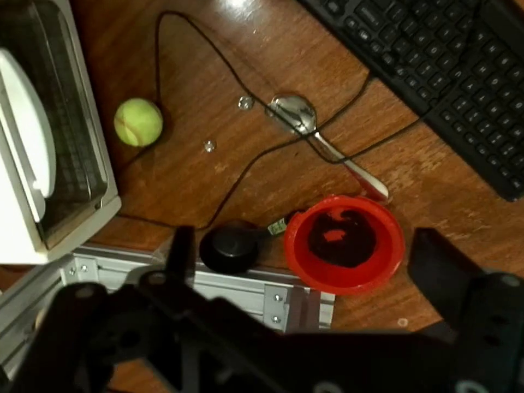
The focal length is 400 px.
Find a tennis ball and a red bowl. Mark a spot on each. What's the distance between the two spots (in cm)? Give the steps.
Tennis ball: at (139, 122), depth: about 51.0 cm
Red bowl: at (389, 248), depth: about 51.4 cm
Difference in the image plane: about 35.8 cm
Depth difference = 51.4 - 51.0 = 0.4 cm
Straight-line distance = sqrt(difference in the image plane^2 + depth difference^2) = sqrt(35.8^2 + 0.4^2) = 35.8 cm
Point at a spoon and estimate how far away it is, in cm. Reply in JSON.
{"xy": [301, 109], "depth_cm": 49.9}
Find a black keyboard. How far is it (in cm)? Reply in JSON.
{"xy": [473, 92], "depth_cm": 43.9}
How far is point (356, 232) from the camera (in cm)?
55.4
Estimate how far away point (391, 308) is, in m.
0.594
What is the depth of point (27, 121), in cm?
38.3
